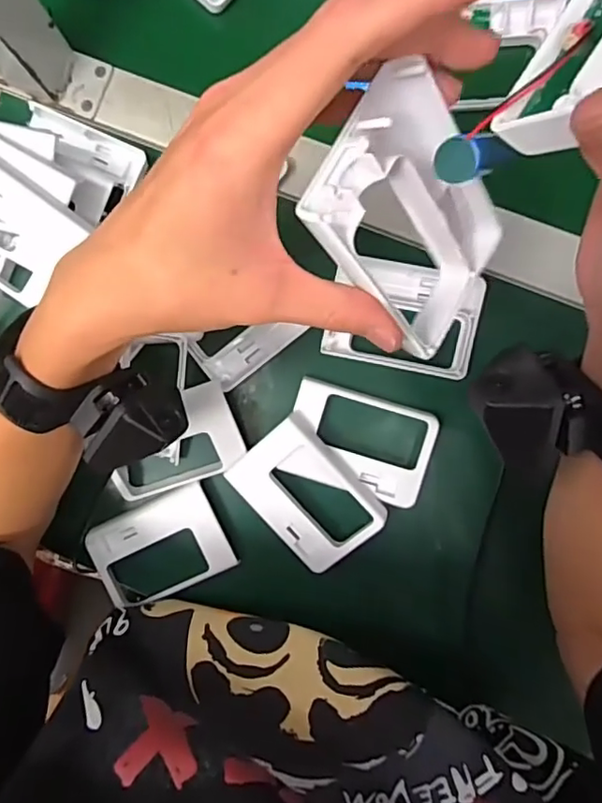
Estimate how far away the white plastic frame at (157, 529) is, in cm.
39.3
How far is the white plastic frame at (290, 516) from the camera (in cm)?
37.7
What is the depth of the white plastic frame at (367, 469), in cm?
37.1
